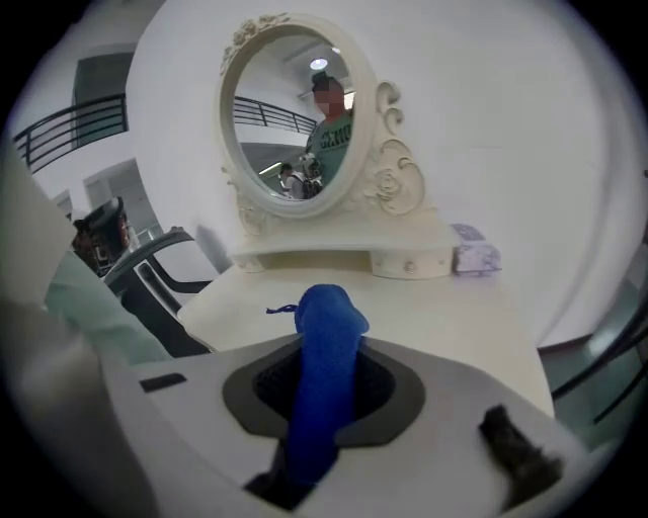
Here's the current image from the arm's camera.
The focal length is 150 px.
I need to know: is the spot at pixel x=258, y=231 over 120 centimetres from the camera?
No.
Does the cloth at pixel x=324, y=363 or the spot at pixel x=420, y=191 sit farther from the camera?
spot at pixel x=420, y=191
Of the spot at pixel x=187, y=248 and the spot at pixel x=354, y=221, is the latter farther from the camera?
No.
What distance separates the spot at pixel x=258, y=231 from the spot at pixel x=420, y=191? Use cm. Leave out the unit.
57
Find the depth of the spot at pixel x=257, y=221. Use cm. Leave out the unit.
56
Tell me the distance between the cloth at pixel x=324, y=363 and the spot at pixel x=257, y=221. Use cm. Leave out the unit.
59
